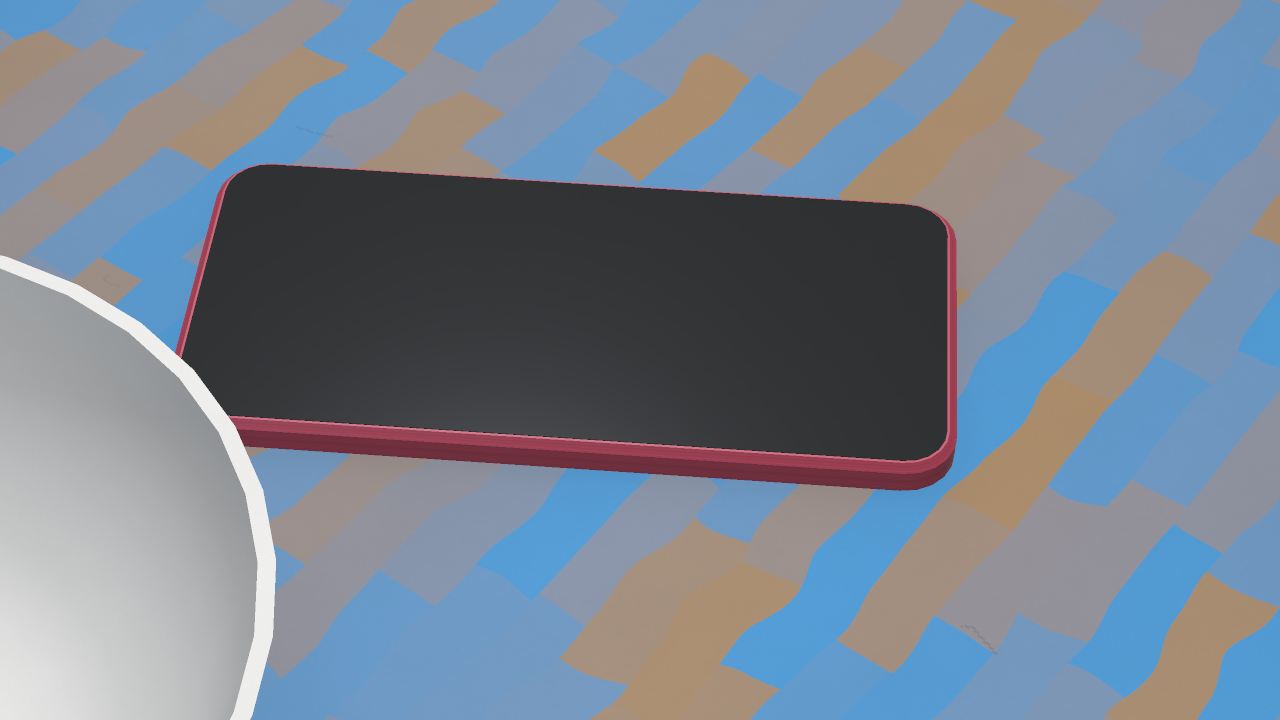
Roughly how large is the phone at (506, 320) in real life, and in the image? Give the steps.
True size ≈ 15.4 cm
Opposite edges: (189, 299), (956, 350)
Size in pixels = √((956 − 189)² + (350 − 299)²) = 769 px
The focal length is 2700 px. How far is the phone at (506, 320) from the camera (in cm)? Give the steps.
Distance = focal length × true size / size in pixels = 2700 × 15.4 / 769 = 54.1 cm
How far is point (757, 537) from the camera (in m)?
0.52
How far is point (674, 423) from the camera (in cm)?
52.3
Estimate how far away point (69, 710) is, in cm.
47.7
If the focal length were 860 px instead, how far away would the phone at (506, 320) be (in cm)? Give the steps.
Distance = focal length × true size / size in pixels = 860 × 15.4 / 769 = 17.2 cm
